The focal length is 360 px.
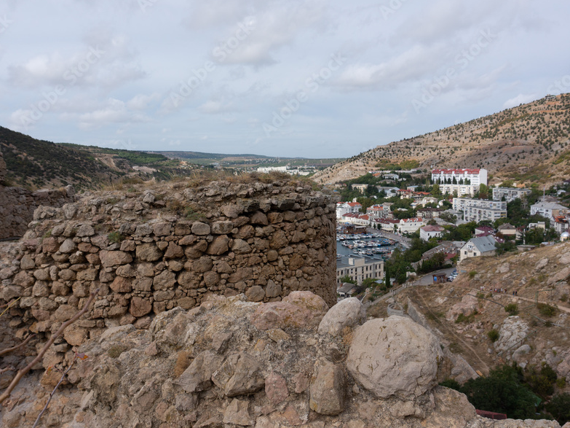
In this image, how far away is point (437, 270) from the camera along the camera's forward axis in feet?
151

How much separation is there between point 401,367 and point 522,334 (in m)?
21.3

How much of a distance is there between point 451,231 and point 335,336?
68.3m

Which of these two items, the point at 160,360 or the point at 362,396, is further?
the point at 160,360

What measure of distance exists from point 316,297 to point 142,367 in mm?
1705

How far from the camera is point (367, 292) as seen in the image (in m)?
40.1

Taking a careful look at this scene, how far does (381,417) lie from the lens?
249 cm

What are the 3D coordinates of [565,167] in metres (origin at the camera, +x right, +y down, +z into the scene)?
(61.31, -10.30, 85.12)

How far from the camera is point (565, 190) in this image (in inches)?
2895

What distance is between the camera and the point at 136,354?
3.27 metres

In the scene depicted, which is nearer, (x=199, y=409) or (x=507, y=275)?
(x=199, y=409)

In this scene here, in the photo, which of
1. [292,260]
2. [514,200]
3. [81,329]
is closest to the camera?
[81,329]

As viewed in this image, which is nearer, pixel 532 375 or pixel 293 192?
pixel 293 192

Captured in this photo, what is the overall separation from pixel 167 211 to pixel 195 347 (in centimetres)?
257

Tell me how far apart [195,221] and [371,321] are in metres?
3.00

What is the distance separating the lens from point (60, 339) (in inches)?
191

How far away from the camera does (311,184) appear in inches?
257

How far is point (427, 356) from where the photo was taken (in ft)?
8.39

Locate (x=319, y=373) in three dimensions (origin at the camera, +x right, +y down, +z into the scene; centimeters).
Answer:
(24, 114, 263)

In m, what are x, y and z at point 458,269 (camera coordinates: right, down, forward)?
(15.53, 5.00, 34.21)

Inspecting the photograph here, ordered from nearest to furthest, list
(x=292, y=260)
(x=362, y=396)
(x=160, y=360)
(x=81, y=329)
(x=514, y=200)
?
(x=362, y=396) < (x=160, y=360) < (x=81, y=329) < (x=292, y=260) < (x=514, y=200)

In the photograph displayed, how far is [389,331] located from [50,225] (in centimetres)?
484

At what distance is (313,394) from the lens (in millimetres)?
2564
